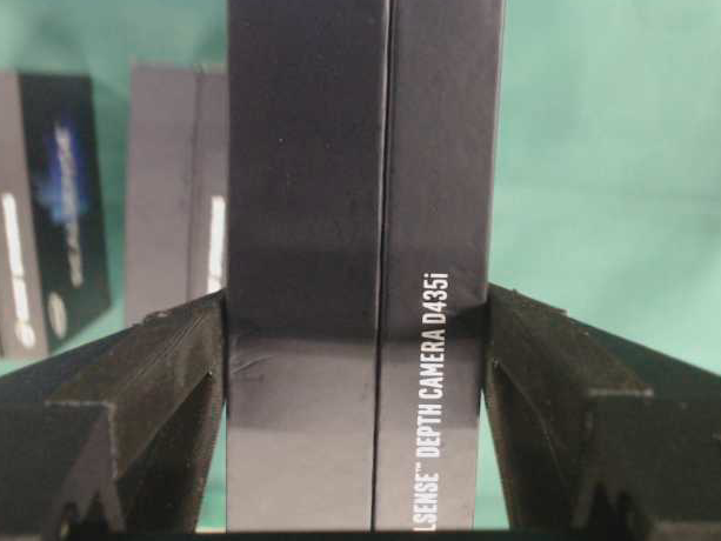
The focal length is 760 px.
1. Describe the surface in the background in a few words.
A plain green surface
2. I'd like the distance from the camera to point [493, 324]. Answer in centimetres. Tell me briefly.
Close to 14.1 centimeters.
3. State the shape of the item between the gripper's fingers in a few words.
Long and rectangular
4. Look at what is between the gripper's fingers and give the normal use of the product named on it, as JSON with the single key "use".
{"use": "capturing depth images"}
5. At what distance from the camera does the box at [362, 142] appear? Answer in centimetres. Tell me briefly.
13.6 centimeters.
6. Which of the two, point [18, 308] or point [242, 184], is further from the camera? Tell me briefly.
Looks like point [18, 308].
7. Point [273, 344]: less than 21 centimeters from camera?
Yes
